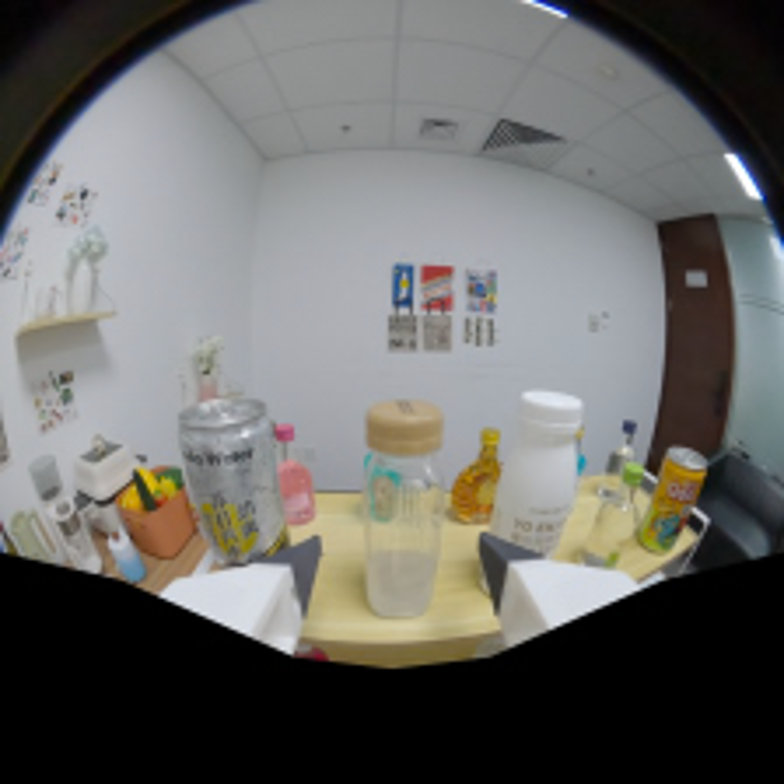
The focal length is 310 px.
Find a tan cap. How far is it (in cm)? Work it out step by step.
Position in the image: (400, 428)
Endpoints: (369, 427), (442, 427)
Size in the image = 442 − 369 = 73 px
Physical size ≈ 3.4 cm
Distance = focal length × physical size / size in the image = 310 × 3.4 / 73 = 14.4 cm
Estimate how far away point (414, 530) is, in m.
0.145
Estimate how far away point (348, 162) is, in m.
1.657
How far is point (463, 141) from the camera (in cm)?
147.5
